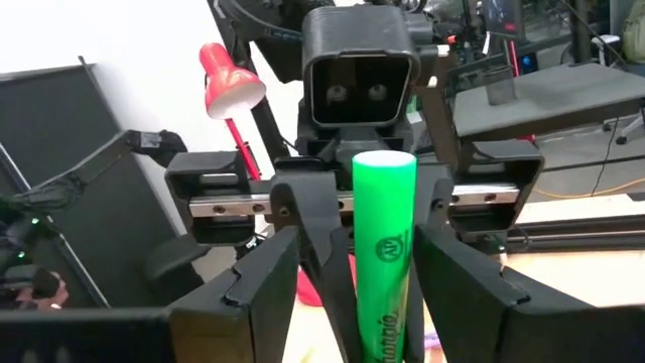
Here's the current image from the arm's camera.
For the fingertips to meet the green marker at pixel (384, 169), what sideways, vertical and forward/back shift is required?
A) 4 mm to the right, 28 mm up, 14 mm back
B) 4 mm to the right, 28 mm down, 14 mm back

A)

